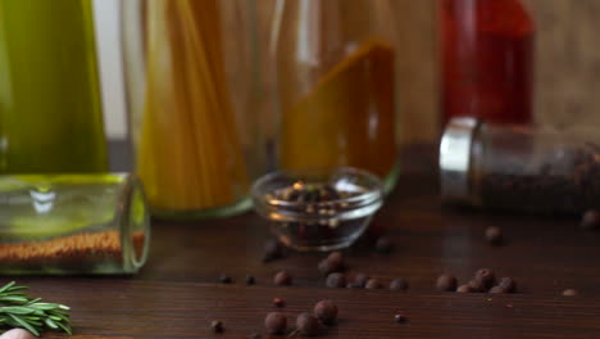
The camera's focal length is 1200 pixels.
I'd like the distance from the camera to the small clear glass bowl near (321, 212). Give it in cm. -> The depth is 59.6 cm.
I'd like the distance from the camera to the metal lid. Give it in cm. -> The depth is 65.1 cm.
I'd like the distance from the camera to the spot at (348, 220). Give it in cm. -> The depth is 60.3 cm.
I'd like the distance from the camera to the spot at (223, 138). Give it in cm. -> The depth is 64.6 cm.
